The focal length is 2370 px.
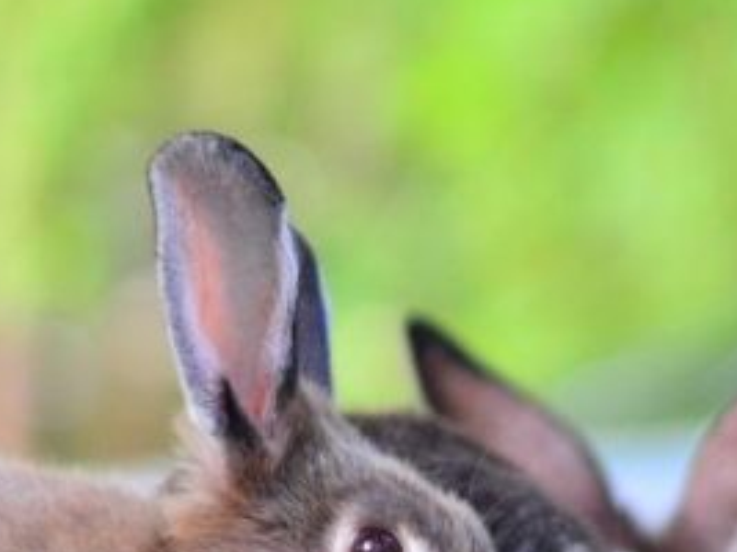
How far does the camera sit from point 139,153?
1089 cm

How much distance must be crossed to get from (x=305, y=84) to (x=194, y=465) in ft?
25.9

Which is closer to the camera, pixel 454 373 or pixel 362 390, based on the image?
pixel 454 373

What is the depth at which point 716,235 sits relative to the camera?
24.0 ft

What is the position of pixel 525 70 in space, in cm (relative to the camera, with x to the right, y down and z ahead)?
(44, -58, 669)

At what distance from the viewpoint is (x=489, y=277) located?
344 inches

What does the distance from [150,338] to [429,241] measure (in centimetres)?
434

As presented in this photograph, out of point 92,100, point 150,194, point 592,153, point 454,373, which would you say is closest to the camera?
point 150,194

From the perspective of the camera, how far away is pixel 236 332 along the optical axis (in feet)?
6.74

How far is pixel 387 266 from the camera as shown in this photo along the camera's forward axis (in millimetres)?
10449

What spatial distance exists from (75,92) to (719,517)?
19.8ft

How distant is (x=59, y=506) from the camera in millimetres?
1982

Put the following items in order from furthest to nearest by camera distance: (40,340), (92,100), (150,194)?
(40,340) > (92,100) > (150,194)

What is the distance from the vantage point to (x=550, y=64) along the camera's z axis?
6619 mm

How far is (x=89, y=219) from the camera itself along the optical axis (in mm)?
9936

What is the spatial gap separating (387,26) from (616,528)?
5.68m

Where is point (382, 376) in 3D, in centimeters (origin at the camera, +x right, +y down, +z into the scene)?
(6, 42, 994)

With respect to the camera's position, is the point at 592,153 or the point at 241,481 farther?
the point at 592,153

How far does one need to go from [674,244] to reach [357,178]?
4188mm

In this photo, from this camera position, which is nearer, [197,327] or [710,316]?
[197,327]

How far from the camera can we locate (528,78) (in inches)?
267

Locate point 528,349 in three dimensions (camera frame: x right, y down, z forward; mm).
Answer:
(578, 264, 8613)

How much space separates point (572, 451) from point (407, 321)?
0.86 feet
